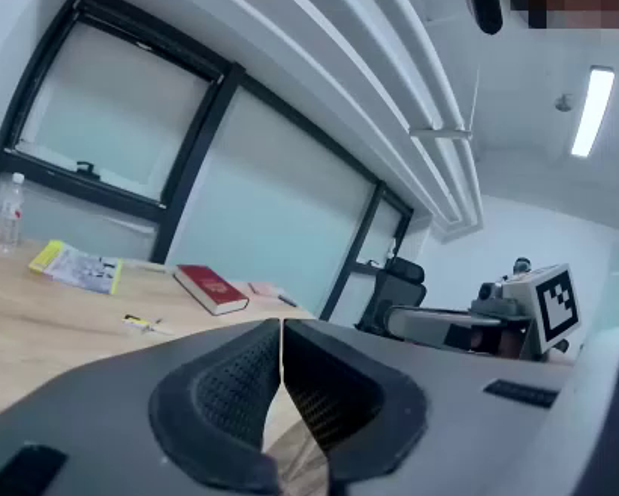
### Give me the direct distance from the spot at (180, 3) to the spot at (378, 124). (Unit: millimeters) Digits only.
1441

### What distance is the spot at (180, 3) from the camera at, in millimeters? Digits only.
520

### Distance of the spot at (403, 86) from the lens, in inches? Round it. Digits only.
41

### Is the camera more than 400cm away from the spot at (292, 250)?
No.

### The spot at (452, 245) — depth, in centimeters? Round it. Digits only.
340

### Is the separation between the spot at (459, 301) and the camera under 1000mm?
No.

